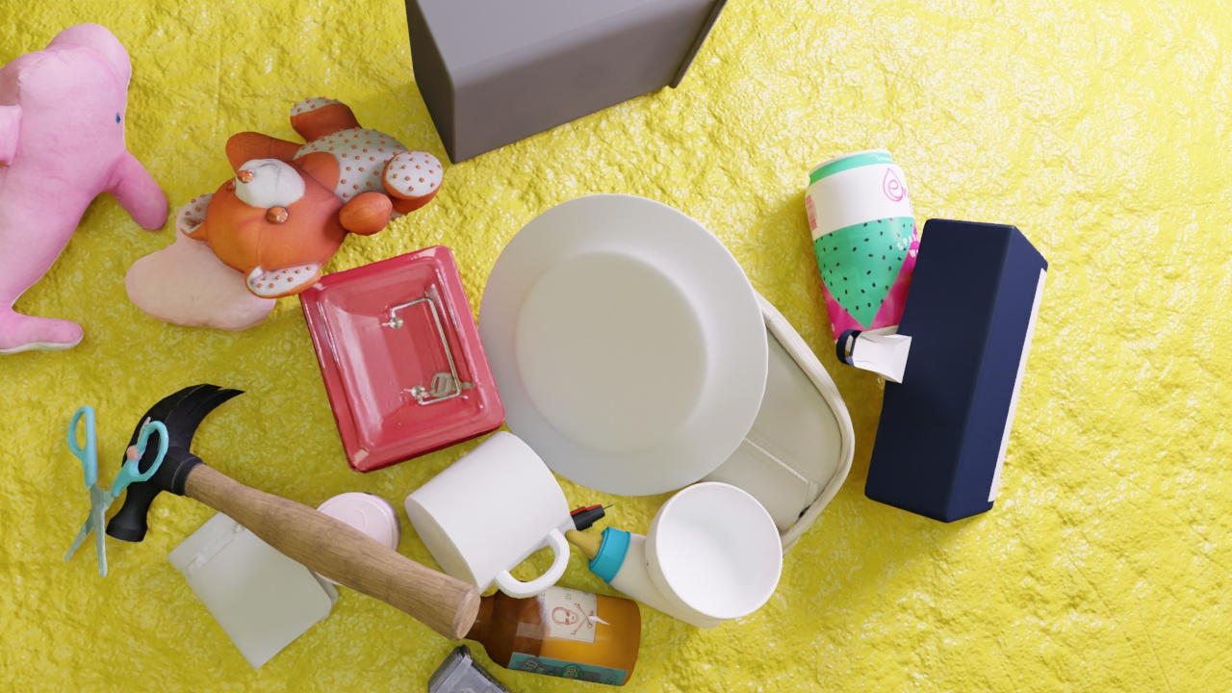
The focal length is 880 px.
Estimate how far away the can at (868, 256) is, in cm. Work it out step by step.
Edges: (847, 154), (884, 328)
Real span ≈ 15.8 cm
Span in the image = √((884 - 847)² + (328 - 154)²) = 178 px
Distance = focal length · real span / span in the image = 880 · 15.8 / 178 = 78.1 cm
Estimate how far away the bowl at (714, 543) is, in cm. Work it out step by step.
Edges: (714, 482), (714, 620)
Real span ≈ 10.8 cm
Span in the image = 620 - 482 = 138 px
Distance = focal length · real span / span in the image = 880 · 10.8 / 138 = 68.9 cm
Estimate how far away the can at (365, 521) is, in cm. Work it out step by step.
Edges: (318, 506), (397, 547)
Real span ≈ 6.8 cm
Span in the image = √((397 - 318)² + (547 - 506)²) = 89 px
Distance = focal length · real span / span in the image = 880 · 6.8 / 89 = 67.2 cm
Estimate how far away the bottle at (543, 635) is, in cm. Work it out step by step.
Edges: (475, 621), (639, 646)
Real span ≈ 13.1 cm
Span in the image = √((639 - 475)² + (646 - 621)²) = 166 px
Distance = focal length · real span / span in the image = 880 · 13.1 / 166 = 69.4 cm
